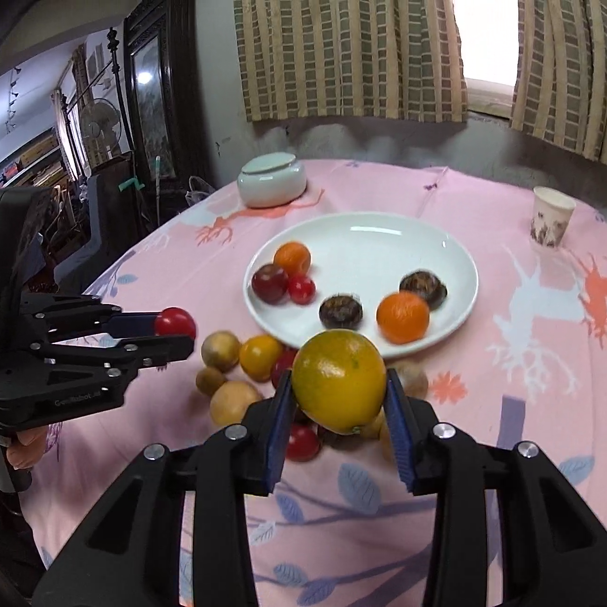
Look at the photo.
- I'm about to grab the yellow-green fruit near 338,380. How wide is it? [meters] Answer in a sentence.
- The width across the yellow-green fruit near 338,380 works out to 0.036 meters.
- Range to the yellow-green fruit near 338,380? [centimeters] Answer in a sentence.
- Looking through the camera, the yellow-green fruit near 338,380 is about 10.0 centimeters away.
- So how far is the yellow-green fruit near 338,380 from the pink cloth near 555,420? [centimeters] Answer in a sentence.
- Between the yellow-green fruit near 338,380 and the pink cloth near 555,420, the distance is 21.5 centimeters.
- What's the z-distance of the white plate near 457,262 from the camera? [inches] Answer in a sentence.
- From the viewpoint of this photo, the white plate near 457,262 is 12.4 inches away.
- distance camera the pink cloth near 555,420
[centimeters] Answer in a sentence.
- From where the picture was taken, the pink cloth near 555,420 is about 18.2 centimeters away.
